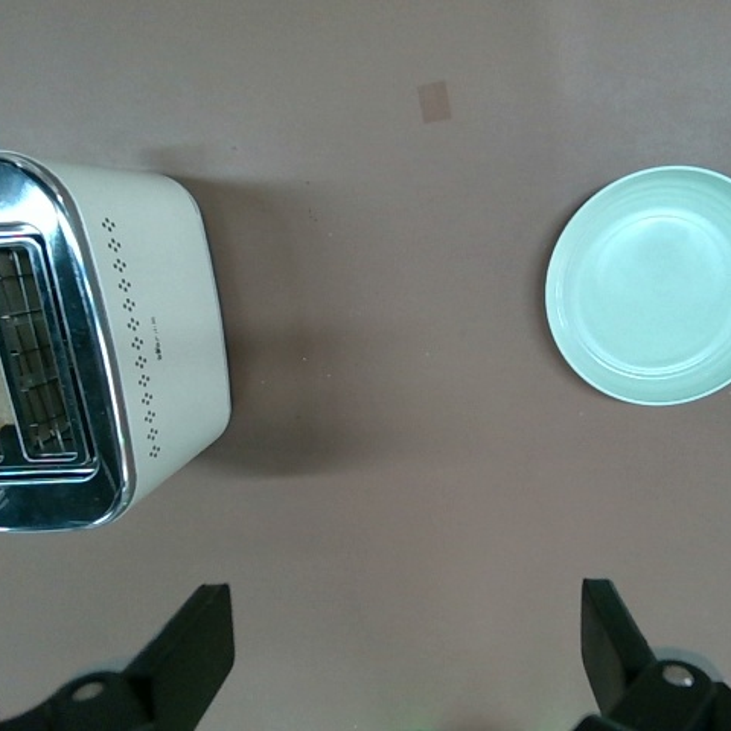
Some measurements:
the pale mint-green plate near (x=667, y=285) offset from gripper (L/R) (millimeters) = right by 198
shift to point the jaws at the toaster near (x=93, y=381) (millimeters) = left by 218, then up by 37
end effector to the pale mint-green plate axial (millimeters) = 352
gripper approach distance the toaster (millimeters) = 216
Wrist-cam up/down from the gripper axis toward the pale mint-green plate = up
